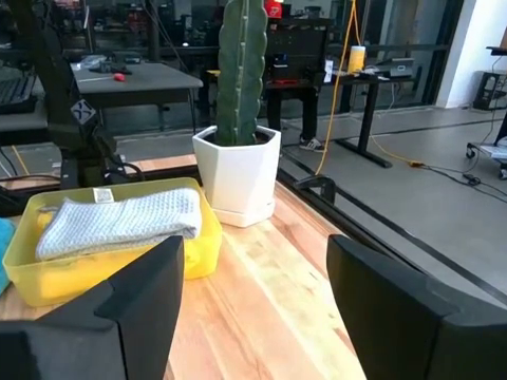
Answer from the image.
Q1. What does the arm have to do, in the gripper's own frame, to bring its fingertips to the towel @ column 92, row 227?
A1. Left by 17.6 cm, down by 13.5 cm and forward by 28.3 cm

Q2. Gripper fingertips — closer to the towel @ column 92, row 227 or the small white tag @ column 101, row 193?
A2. The towel

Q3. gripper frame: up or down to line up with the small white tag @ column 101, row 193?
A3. Down

